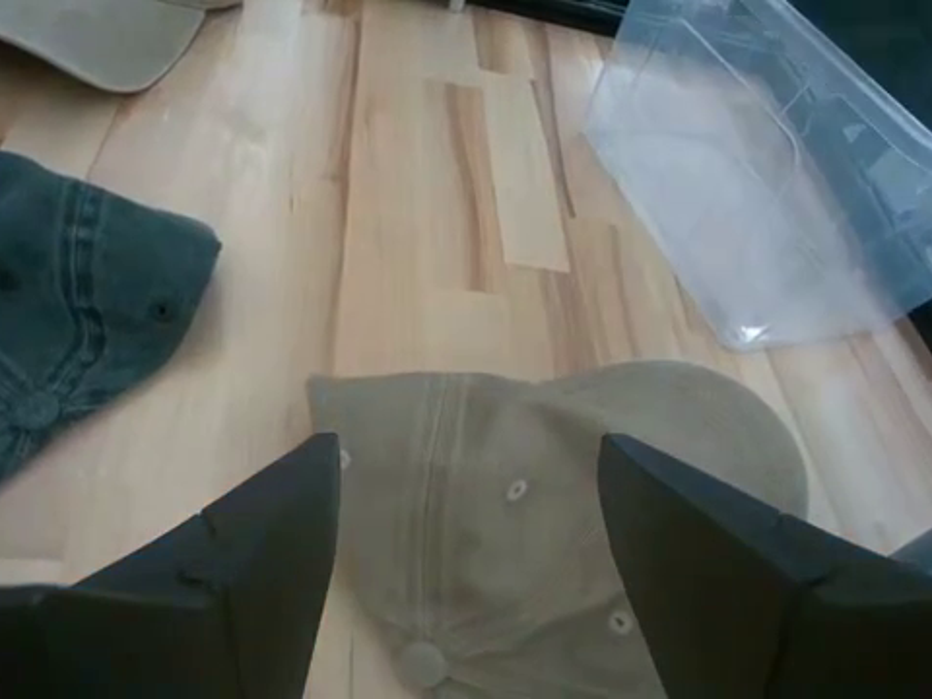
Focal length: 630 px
Tell the distance of the fingers tips to the dark grey hat at (x=0, y=288). (Unit: inches) Round it. Digits only.

9

